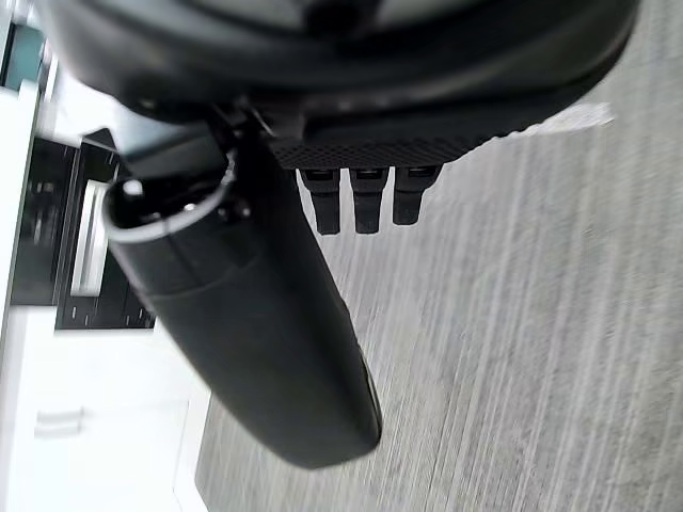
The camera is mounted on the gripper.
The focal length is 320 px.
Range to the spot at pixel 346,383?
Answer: About 7.0 centimetres.
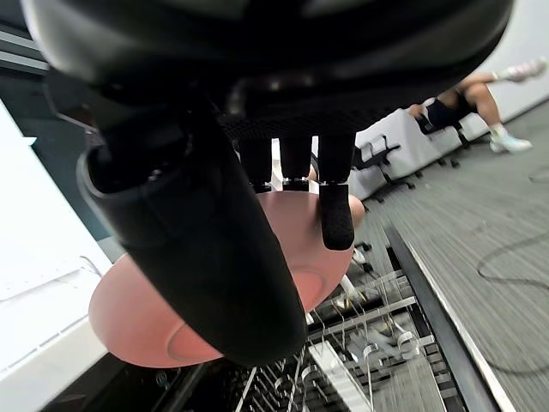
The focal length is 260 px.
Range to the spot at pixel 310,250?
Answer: About 13.9 centimetres.
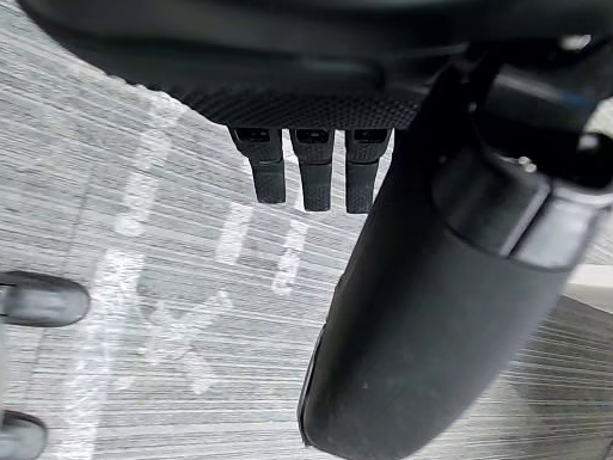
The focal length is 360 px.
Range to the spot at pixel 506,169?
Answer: About 4.2 centimetres.
